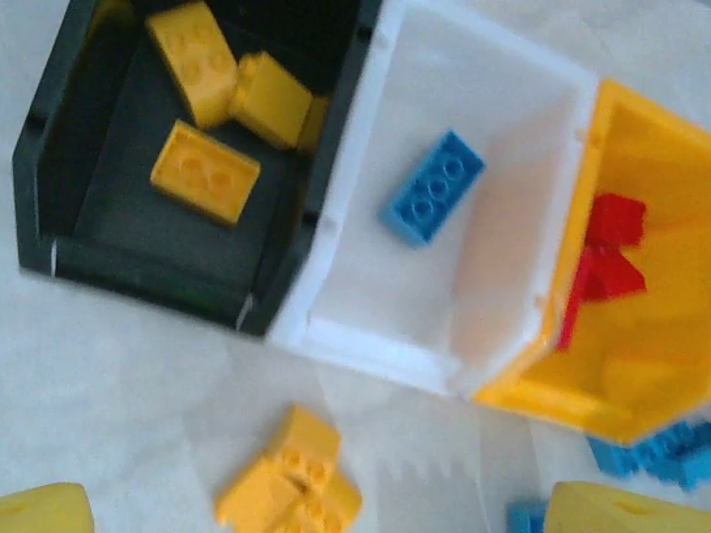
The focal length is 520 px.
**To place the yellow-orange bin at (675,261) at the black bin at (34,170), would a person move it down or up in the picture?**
Up.

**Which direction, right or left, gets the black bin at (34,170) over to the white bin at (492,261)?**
Right.

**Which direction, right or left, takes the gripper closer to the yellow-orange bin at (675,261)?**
Right.

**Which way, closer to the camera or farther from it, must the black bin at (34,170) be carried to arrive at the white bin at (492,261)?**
Farther.

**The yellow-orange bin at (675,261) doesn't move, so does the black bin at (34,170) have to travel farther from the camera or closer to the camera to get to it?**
Farther.

